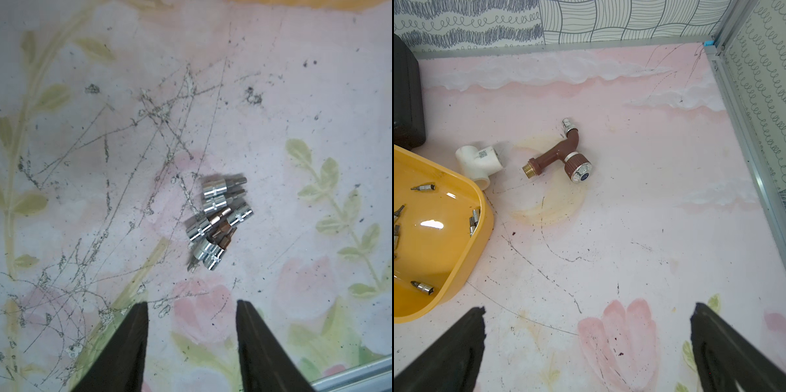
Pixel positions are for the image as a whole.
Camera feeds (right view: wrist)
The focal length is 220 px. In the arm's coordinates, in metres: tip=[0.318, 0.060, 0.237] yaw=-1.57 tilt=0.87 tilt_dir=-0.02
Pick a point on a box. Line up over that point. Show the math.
Box: at (425, 252)
Spot straight below the gripper: (582, 300)
Error right in the picture ≈ -0.223 m
Error up in the picture ≈ 0.055 m
Picture right, in the arm's axes = (cos(yaw), sin(yaw)) = (cos(-1.57), sin(-1.57)) = (0.001, -1.000)
Picture up, in the arm's axes = (-sin(yaw), cos(yaw)) = (1.000, 0.001)
Move = error right × picture right + error up × picture up = -0.223 × (0.001, -1.000) + 0.055 × (1.000, 0.001) = (0.055, 0.223) m
Goal = tip + move = (0.318, 0.060) + (0.055, 0.223) = (0.373, 0.283) m
Distance to move = √(0.055² + 0.223²) = 0.230 m
Lined up before moving (within 0.02 m)? 0.230 ≥ 0.02, so no
